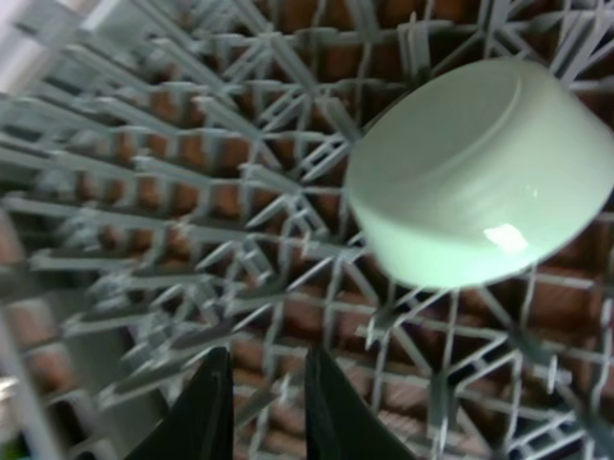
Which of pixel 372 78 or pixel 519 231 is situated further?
pixel 372 78

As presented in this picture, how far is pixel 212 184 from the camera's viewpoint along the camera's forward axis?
0.324 metres

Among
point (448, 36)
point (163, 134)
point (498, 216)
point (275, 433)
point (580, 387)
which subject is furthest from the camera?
point (163, 134)

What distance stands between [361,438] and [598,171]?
156 mm

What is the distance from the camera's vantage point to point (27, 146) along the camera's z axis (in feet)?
1.187

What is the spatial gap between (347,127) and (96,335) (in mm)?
258

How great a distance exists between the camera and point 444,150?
174 millimetres

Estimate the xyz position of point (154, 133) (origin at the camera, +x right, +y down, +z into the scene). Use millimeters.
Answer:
(-131, -83, 343)

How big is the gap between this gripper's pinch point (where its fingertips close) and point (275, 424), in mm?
233

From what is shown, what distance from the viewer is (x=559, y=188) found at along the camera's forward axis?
0.161 metres

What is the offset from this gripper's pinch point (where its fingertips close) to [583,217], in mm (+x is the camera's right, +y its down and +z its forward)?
(112, -39, 70)

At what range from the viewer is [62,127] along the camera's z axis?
1.166ft

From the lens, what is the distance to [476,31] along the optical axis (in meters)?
0.268

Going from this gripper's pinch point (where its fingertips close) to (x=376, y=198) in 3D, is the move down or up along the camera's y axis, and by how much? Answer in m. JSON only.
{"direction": "up", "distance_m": 0.048}

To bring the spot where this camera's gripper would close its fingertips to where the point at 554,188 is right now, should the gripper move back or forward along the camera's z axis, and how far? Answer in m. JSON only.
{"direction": "forward", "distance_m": 0.066}

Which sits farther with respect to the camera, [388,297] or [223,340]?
[223,340]

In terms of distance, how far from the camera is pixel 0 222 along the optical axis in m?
0.324

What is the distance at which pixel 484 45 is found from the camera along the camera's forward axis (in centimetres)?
26.8

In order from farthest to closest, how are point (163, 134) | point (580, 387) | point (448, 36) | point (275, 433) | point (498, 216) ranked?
point (163, 134) > point (275, 433) > point (448, 36) > point (580, 387) > point (498, 216)

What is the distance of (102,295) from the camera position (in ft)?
1.139

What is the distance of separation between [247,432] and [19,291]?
20.2 cm

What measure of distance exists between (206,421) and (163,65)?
33.3 cm

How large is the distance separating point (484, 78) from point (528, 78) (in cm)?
1.8

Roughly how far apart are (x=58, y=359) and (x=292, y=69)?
0.865 feet

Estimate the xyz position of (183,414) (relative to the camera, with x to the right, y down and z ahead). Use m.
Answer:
(-0.021, 0.031, 0.068)

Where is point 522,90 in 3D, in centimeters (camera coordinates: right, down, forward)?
(8.4, -5.5, 17.0)

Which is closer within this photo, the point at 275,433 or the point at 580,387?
the point at 580,387
